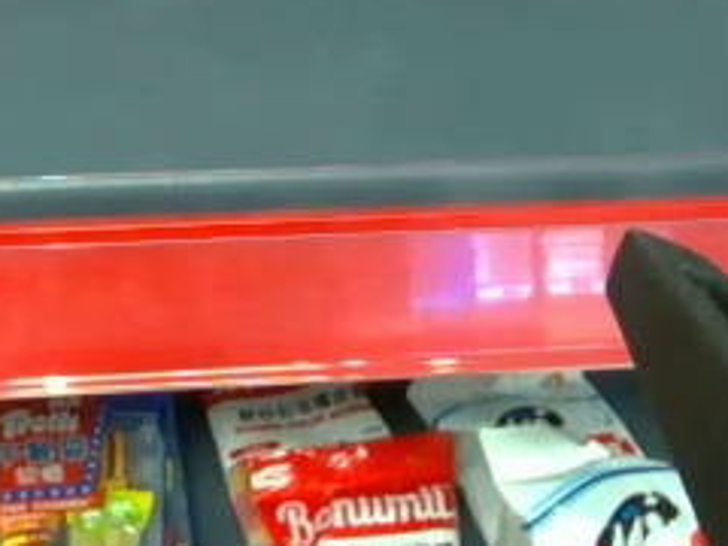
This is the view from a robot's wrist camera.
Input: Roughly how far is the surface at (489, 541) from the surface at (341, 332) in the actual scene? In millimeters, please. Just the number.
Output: 394
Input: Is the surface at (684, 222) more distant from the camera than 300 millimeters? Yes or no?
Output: no
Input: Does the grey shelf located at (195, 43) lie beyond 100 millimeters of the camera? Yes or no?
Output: yes
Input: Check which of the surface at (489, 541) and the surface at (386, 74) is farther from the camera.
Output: surface at (489, 541)
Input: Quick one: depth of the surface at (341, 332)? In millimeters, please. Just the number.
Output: 210
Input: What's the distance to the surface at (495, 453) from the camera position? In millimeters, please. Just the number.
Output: 561
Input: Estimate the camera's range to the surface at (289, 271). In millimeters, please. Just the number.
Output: 203
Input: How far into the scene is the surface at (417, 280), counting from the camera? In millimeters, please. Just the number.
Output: 211
